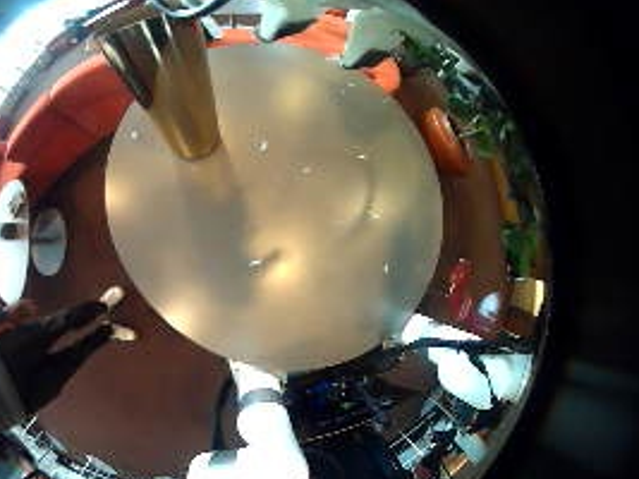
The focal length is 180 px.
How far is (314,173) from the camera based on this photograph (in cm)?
37.2

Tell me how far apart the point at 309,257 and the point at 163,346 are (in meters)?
1.214

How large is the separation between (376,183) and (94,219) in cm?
163.2

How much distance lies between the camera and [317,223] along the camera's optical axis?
1.197ft

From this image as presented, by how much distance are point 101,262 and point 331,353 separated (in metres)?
1.479

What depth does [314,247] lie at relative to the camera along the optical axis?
0.359 m

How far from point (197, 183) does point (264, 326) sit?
1.001 ft

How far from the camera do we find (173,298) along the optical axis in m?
0.234

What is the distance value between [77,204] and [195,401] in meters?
1.868

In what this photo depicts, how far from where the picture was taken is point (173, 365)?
73.1 centimetres

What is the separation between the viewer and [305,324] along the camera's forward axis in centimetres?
34.4

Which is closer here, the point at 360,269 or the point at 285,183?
the point at 285,183

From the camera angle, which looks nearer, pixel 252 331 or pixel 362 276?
pixel 252 331

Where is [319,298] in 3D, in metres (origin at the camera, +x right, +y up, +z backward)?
(0.005, -0.115, -0.359)

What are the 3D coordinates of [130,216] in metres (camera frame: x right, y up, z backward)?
(-0.332, 0.062, -0.206)

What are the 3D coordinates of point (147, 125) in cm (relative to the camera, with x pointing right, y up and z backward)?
(-31.4, 27.1, -22.8)

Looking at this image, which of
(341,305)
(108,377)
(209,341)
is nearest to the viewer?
(209,341)

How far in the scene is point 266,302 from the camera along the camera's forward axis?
31.2cm

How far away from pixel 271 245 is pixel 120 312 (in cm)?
129.7

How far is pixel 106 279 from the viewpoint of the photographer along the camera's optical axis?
58.9 centimetres

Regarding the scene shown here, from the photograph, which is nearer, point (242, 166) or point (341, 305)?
point (242, 166)

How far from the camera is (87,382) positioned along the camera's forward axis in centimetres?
26.9

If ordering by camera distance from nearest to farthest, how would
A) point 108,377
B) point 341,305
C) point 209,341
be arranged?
point 209,341 < point 341,305 < point 108,377
